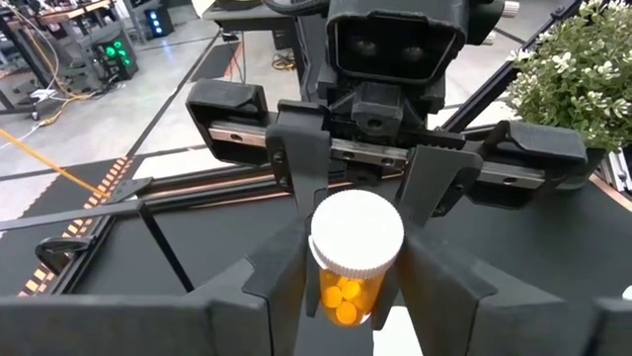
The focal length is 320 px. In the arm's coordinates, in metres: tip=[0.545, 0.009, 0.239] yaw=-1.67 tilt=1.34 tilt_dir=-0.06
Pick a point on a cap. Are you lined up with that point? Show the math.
Cap: pixel (357, 231)
Where the gripper would land if lowered straight down: (348, 237)
Gap right in the picture ≈ 0.003 m
Gap up in the picture ≈ -0.013 m
Picture right, in the arm's axes = (cos(yaw), sin(yaw)) = (cos(-1.67), sin(-1.67)) = (-0.099, -0.995)
Picture up, in the arm's axes = (-sin(yaw), cos(yaw)) = (0.995, -0.099)
Move = gap right · picture right + gap up · picture up = 0.003 · (-0.099, -0.995) + (-0.013) · (0.995, -0.099) = (-0.013, -0.002) m
New position = tip + move = (0.545, 0.009) + (-0.013, -0.002) = (0.532, 0.007) m
Length of the move = √((-0.013)² + (-0.002)²) = 0.013 m
Lined up (within 0.02 m)? 0.013 < 0.02, so yes
